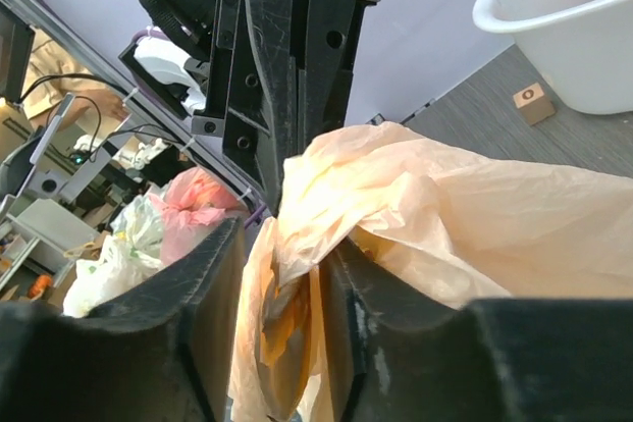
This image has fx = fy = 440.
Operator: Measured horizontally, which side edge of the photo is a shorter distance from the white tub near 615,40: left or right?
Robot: Right.
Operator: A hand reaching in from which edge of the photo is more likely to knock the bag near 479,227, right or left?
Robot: Right.
